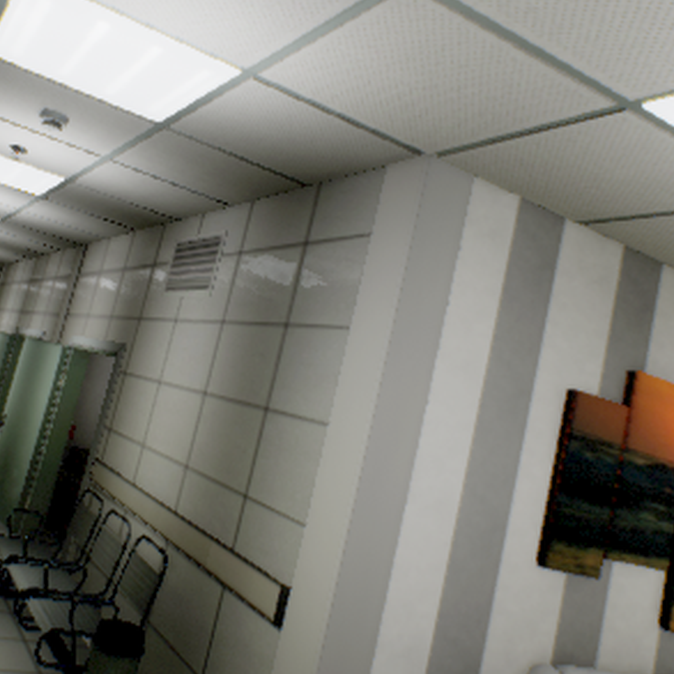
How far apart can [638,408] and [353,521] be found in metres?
1.86

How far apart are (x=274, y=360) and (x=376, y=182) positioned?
114 cm

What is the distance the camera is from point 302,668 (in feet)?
11.0

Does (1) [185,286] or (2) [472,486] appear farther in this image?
(1) [185,286]

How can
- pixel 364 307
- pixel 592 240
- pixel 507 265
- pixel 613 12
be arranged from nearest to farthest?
pixel 613 12, pixel 364 307, pixel 507 265, pixel 592 240

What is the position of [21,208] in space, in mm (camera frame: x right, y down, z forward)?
(-3256, -1331, 7024)

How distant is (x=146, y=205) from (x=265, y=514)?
2.93 meters

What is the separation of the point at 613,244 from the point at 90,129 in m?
3.00

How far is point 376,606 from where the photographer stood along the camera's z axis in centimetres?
345

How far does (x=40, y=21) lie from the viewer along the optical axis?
9.29ft

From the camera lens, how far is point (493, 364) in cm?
385

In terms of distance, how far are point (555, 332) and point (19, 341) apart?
27.6ft

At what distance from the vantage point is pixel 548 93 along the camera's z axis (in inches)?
109

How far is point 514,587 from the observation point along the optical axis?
3.98 meters

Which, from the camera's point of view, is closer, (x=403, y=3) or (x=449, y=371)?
(x=403, y=3)

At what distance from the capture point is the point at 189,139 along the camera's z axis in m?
3.94

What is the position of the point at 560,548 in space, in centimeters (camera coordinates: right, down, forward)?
(105, 103, 405)

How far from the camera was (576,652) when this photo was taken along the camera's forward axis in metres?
4.24

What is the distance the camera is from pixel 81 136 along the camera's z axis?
14.0 ft

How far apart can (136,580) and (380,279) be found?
100 inches

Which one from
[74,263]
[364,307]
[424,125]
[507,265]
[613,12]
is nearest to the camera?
[613,12]

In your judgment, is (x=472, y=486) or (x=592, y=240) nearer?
(x=472, y=486)

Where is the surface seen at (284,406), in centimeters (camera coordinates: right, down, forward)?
(-32, 36, 403)
